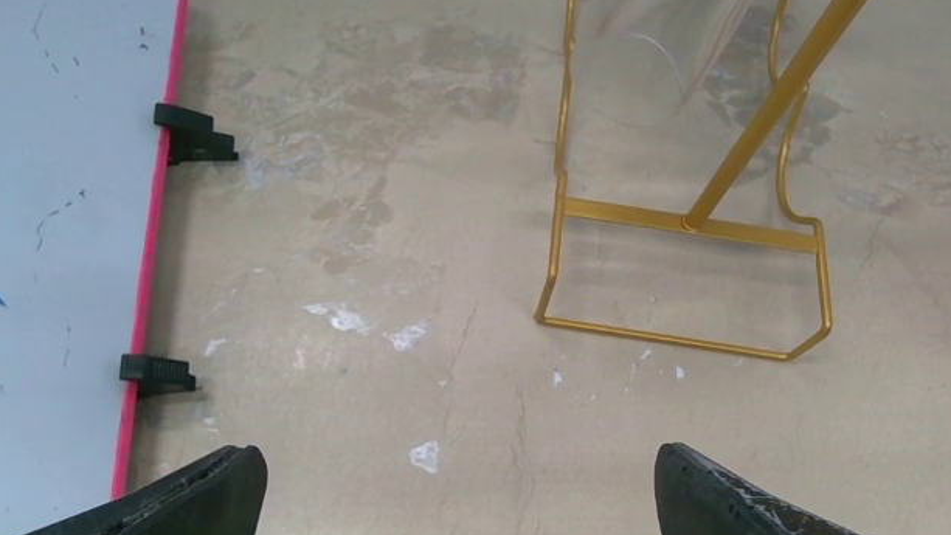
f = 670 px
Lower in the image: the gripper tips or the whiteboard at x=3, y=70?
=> The gripper tips are lower in the image.
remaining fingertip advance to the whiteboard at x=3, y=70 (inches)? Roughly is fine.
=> I'd say 9 in.
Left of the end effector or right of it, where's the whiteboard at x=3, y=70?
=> Left, as far as I can tell.
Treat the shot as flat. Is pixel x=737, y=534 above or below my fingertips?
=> In the shot, pixel x=737, y=534 is below the fingertips.
